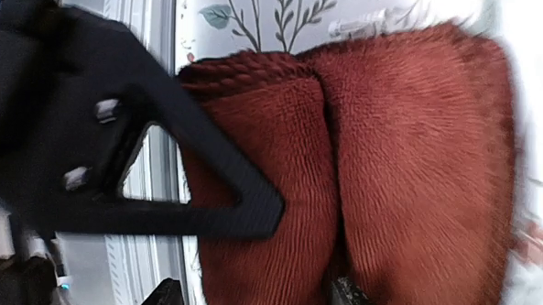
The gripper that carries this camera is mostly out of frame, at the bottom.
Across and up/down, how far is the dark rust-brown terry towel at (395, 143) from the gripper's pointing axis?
right by 44 millimeters, then up by 45 millimeters
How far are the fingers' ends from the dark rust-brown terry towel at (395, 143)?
66 millimeters
